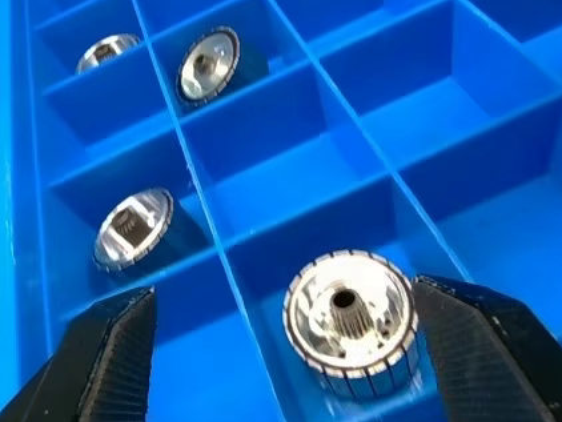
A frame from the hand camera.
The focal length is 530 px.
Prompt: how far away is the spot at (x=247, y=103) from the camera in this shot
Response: 186 millimeters

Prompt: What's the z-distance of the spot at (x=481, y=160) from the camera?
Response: 158 millimeters

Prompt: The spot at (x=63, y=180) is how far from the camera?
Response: 185 millimeters

